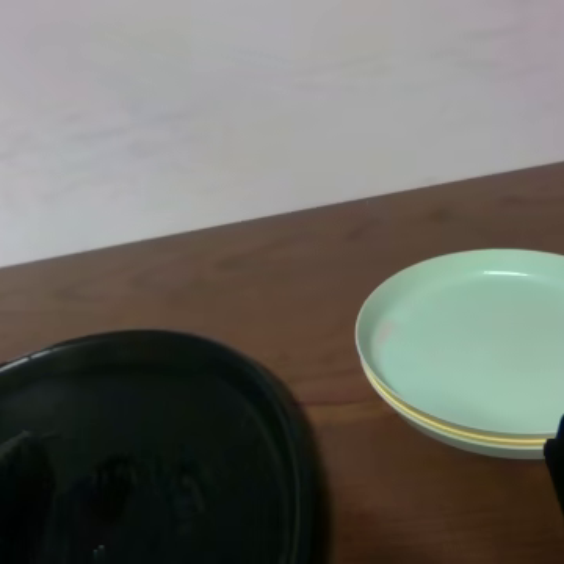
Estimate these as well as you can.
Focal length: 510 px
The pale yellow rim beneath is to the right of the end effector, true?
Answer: Yes
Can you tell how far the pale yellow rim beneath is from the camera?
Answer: Approx. 13.1 inches
